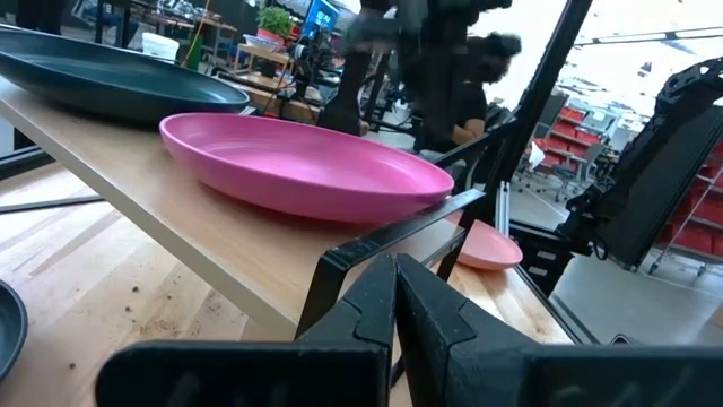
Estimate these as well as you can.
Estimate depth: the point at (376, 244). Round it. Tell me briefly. Approximately 14 cm.
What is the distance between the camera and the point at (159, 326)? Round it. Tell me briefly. I'd say 31 cm.
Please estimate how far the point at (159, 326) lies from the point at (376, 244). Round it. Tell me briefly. Around 26 cm, point to point.
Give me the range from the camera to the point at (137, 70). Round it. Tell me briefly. The depth is 39 cm.
